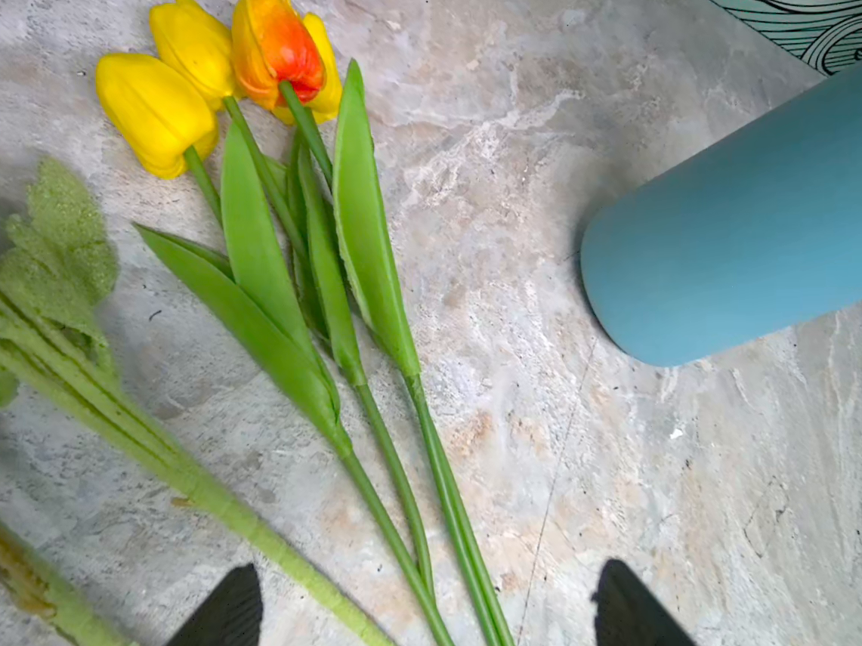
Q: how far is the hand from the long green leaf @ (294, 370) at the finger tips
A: 0.116 m
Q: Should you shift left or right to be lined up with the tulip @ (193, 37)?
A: Left
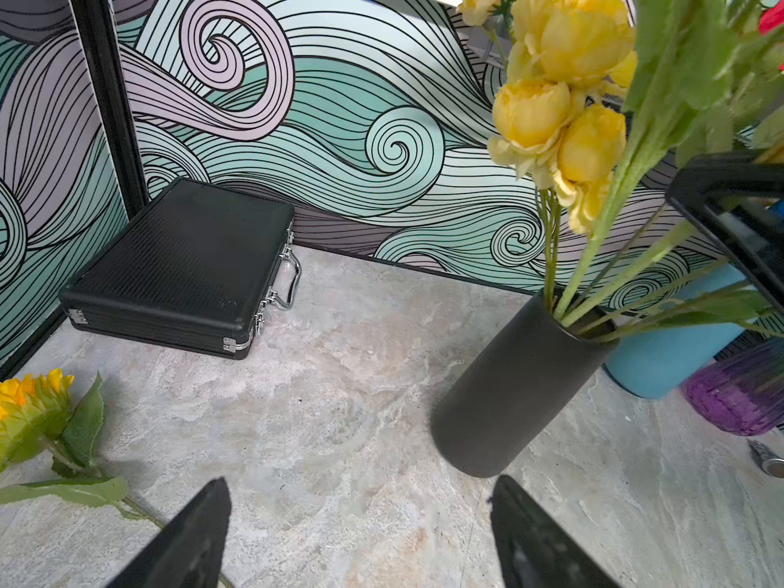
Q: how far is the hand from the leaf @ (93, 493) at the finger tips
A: 0.307 m
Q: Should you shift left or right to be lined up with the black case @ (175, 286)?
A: Left
